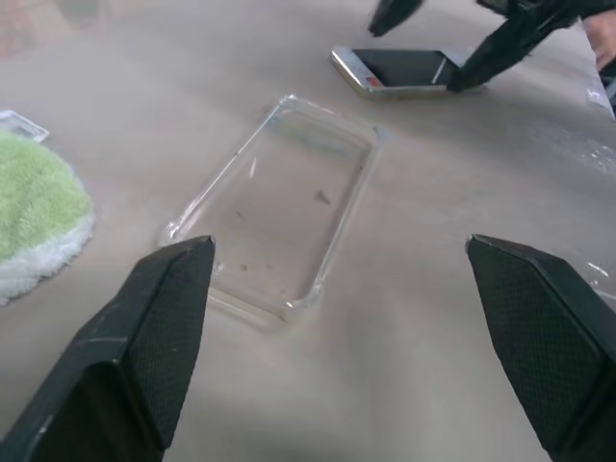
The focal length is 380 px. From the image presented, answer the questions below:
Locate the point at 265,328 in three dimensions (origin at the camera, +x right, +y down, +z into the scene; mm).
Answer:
(-14, 32, 123)

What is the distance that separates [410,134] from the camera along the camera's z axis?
218 millimetres

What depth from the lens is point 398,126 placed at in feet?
0.722

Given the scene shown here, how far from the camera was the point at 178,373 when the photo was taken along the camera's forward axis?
2.88 inches

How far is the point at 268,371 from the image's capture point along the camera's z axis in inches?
4.49

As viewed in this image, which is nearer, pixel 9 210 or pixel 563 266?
pixel 563 266

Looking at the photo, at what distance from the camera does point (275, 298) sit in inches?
5.13

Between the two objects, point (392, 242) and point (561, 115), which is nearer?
point (392, 242)

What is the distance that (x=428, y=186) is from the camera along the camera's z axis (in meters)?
0.190

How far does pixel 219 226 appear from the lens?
0.478ft

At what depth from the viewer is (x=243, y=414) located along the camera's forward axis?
0.104 metres

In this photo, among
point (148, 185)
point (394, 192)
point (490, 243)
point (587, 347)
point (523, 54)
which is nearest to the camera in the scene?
point (587, 347)

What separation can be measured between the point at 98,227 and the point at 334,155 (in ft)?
0.363

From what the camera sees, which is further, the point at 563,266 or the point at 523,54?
the point at 523,54

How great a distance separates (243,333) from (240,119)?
117 millimetres

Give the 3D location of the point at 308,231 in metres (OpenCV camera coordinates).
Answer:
(0.000, 0.000, 0.153)

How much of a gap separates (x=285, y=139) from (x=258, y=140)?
1.4 cm

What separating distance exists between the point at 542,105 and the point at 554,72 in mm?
89

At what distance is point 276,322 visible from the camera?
0.126 meters

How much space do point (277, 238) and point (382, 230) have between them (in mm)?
47

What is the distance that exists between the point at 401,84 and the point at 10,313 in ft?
0.777

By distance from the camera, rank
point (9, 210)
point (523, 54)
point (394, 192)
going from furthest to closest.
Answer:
point (523, 54) → point (394, 192) → point (9, 210)

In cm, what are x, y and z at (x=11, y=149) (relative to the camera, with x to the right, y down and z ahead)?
(-10.3, -2.9, 12.9)
